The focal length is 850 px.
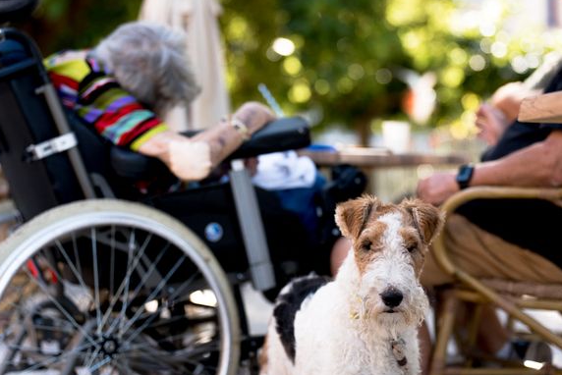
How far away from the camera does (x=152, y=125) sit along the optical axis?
3152mm

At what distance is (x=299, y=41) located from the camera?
1128 cm

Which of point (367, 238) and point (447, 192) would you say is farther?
point (447, 192)

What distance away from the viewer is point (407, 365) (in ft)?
8.06

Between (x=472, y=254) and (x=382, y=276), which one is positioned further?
(x=472, y=254)

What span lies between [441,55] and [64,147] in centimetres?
1376

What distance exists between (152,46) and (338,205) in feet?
4.23

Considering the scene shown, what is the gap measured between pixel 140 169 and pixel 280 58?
899 cm

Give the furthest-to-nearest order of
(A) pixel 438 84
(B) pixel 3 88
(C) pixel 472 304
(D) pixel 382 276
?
(A) pixel 438 84
(C) pixel 472 304
(B) pixel 3 88
(D) pixel 382 276

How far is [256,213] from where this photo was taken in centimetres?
318

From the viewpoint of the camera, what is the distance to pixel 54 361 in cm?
297

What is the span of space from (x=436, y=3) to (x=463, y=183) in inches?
574

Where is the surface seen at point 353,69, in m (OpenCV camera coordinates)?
(1.16, -1.89, 13.61)

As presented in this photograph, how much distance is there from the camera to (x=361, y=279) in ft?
7.45

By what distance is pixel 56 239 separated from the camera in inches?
108

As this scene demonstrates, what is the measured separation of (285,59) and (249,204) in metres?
9.02

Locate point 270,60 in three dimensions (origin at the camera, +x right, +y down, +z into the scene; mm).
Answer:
(-140, -1727, 11541)

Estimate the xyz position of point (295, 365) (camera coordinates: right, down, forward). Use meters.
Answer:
(0.04, 0.55, 2.65)

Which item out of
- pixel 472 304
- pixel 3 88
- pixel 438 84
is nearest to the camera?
pixel 3 88

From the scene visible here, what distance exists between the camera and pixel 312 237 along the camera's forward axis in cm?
341

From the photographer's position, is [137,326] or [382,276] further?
[137,326]

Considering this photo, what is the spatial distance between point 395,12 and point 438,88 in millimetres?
2333

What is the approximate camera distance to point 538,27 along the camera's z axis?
1611cm
